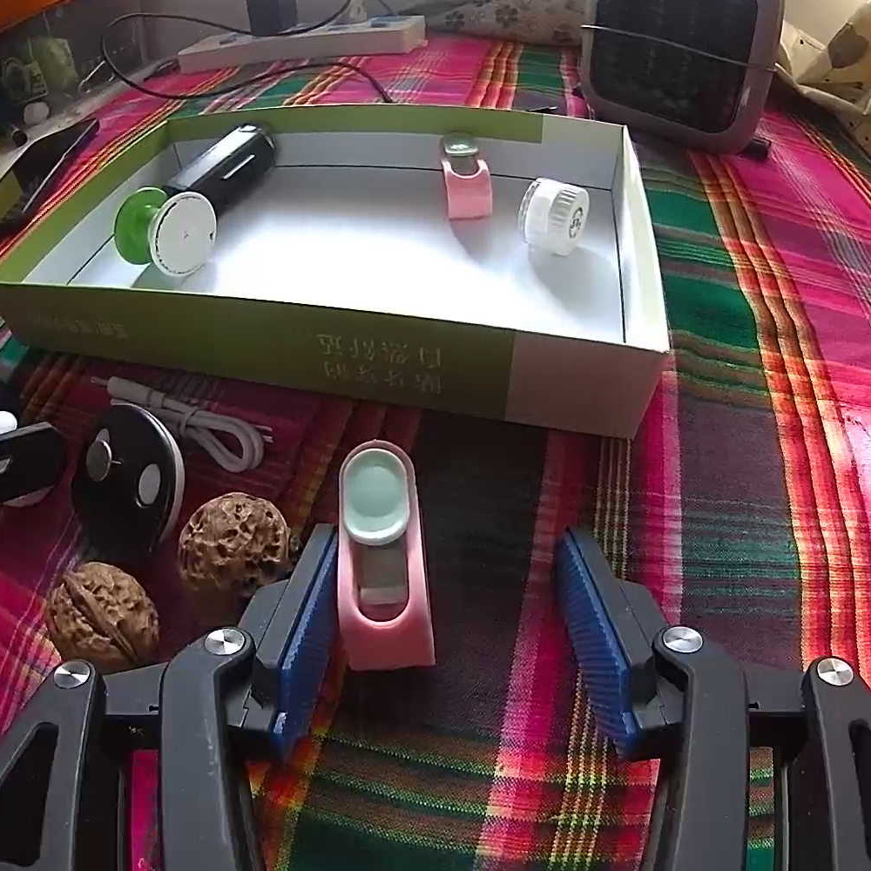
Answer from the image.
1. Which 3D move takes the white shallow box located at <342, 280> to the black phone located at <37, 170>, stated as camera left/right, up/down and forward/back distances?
26 cm to the left, 13 cm up, 9 cm forward
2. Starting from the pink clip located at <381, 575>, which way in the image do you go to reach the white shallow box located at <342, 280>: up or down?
up
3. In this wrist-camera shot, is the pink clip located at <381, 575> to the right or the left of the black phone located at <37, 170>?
right
